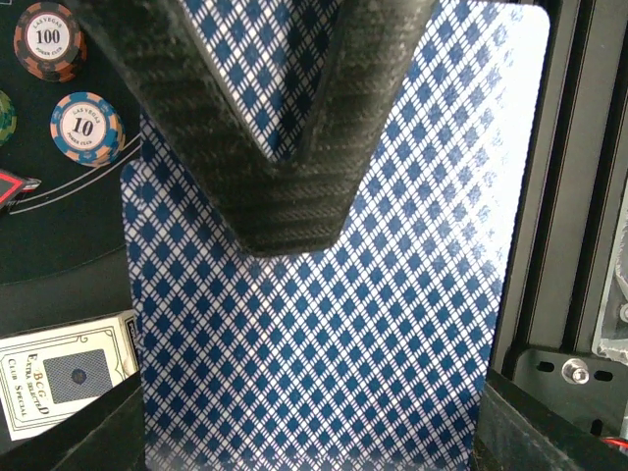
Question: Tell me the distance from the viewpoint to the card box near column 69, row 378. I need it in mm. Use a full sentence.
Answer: The distance between the lens and the card box near column 69, row 378 is 234 mm.

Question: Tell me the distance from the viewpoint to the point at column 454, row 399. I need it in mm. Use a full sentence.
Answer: The distance between the lens and the point at column 454, row 399 is 70 mm.

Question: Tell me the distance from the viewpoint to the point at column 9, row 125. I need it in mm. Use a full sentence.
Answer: The distance between the lens and the point at column 9, row 125 is 237 mm.

